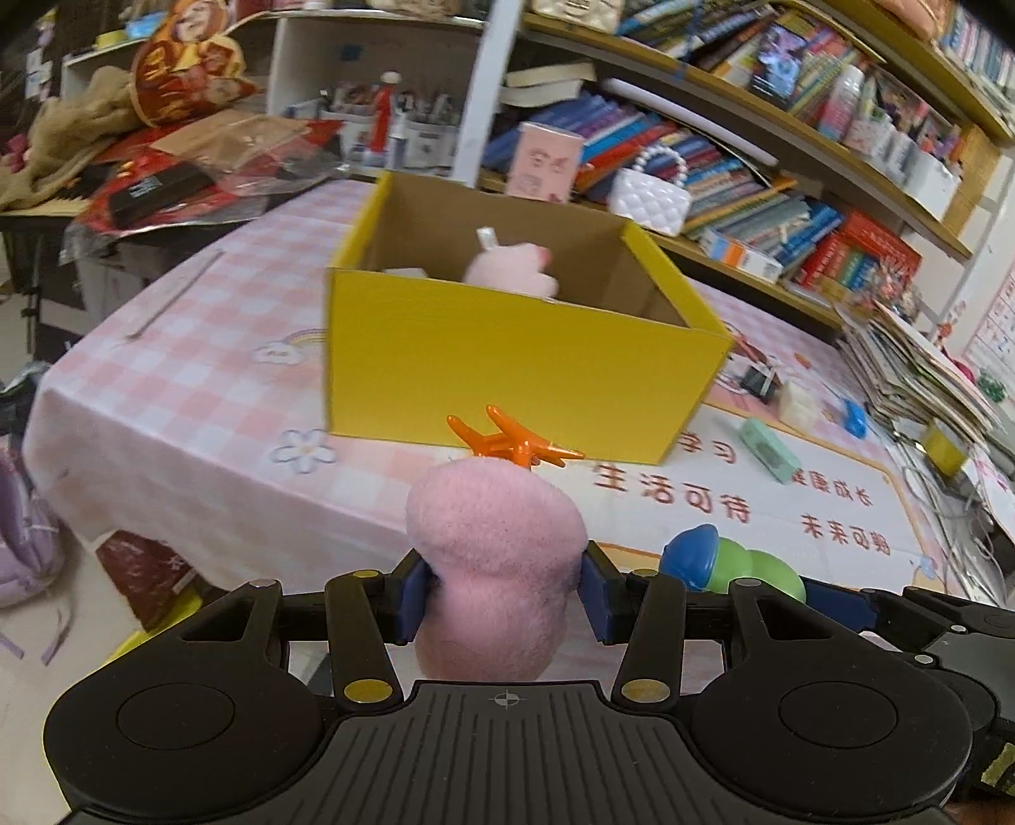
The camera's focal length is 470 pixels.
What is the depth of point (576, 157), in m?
0.556
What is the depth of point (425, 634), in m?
0.129
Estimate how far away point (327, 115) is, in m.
0.734
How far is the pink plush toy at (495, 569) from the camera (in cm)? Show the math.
True span ~ 4.2 cm
Edge pixels: (431, 569), (579, 569)
Span in pixels = 579 - 431 = 148 px
Distance from the camera = focal length * true span / span in pixels = 470 * 4.2 / 148 = 13.3 cm
